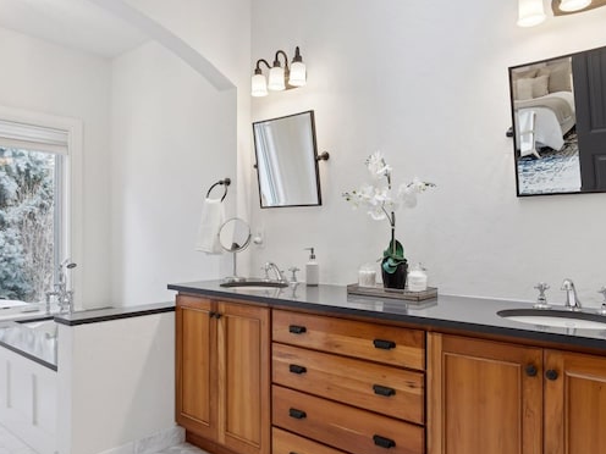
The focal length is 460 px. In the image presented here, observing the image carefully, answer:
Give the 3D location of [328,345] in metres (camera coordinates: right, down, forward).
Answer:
(0.11, 0.52, 2.02)

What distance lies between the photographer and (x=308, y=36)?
289cm

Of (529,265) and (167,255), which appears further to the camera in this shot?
(167,255)

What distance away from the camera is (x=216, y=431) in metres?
2.51

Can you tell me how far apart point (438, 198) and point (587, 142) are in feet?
2.28

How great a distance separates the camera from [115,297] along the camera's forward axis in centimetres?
427

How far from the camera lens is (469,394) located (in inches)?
63.3

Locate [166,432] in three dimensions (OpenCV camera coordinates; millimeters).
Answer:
(-787, 1193, 2734)

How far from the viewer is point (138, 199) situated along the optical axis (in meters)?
3.99

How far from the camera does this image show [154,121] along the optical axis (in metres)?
3.84

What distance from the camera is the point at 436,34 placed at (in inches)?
90.9

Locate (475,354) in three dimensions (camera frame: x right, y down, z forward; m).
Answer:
(0.60, 0.44, 1.59)

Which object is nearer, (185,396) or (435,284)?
(435,284)

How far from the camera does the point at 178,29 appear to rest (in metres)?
2.83

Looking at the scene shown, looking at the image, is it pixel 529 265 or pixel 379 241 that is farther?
pixel 379 241

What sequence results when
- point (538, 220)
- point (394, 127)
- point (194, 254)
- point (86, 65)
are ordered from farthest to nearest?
point (86, 65) > point (194, 254) > point (394, 127) > point (538, 220)

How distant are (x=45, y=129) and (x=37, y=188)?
1.67ft

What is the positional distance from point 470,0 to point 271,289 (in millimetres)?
1817

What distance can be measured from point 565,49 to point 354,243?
4.54 feet

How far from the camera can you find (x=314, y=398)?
81.4 inches

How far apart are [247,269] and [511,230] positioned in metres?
1.75

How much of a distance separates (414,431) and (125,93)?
372 centimetres

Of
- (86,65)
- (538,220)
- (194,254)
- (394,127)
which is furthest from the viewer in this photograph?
(86,65)
